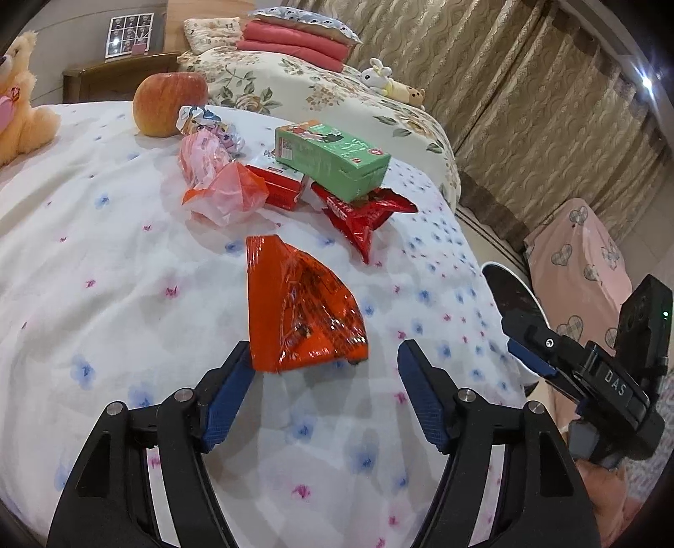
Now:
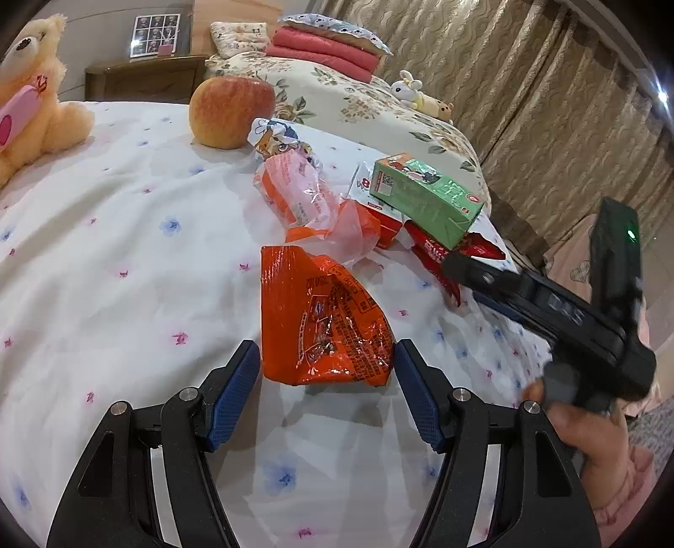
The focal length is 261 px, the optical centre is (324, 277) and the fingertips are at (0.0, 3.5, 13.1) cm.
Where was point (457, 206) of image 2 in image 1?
[347, 157]
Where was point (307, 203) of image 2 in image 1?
[200, 169]
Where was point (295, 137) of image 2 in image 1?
[216, 118]
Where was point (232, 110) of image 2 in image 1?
[164, 102]
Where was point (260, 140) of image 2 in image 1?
[184, 124]
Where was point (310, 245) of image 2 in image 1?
[197, 205]
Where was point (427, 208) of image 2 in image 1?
[322, 165]
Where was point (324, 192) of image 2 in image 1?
[218, 159]
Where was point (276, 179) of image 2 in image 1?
[185, 154]
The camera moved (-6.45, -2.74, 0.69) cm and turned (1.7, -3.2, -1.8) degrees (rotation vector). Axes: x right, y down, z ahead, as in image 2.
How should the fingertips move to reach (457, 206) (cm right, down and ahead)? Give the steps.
In image 1: (347, 157)
Lens distortion: too large to triangulate
Estimated depth ≈ 15.9 cm
Right of the camera ≈ 9.2 cm
Down from the camera ≈ -4.9 cm
Offset = (right, down, depth) - fingertips = (9.2, -4.9, 15.9) - (0.0, 3.5, 13.1) = (9.2, -8.4, 2.8) cm
Would closing now pinch that exact spot? no
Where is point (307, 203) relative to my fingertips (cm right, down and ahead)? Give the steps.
In image 1: (200, 169)
Lens distortion: too large to triangulate
Estimated depth ≈ 15.5 cm
Right of the camera = (x - centre x) * depth / focal length = (307 - 324) * 15.5 / 261 = -1.0 cm
Down from the camera = (y - centre y) * depth / focal length = (203 - 277) * 15.5 / 261 = -4.4 cm
Offset = (right, down, depth) - fingertips = (-1.0, -4.4, 15.5) - (0.0, 3.5, 13.1) = (-1.0, -7.9, 2.4) cm
Would closing now pinch that exact spot? no
